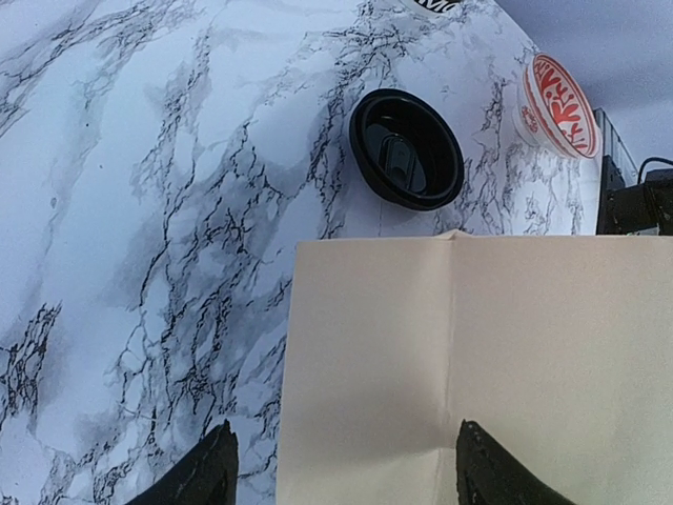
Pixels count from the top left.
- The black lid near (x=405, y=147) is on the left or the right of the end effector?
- Right.
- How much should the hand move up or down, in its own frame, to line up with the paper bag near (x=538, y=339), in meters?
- Up: 0.026 m.
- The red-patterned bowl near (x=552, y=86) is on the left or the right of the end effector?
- Right.
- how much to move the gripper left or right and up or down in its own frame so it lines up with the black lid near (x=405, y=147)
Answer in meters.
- Right: 0.042 m; up: 0.059 m.
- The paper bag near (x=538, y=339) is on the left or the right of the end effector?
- Right.
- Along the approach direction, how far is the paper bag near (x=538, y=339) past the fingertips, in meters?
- 0.014 m.
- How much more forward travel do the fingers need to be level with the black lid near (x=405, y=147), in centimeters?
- 18.8 cm.
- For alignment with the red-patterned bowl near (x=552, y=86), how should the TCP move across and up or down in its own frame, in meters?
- Right: 0.226 m; up: 0.129 m.
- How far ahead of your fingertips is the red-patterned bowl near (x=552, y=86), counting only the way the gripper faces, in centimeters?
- 29.9 cm.
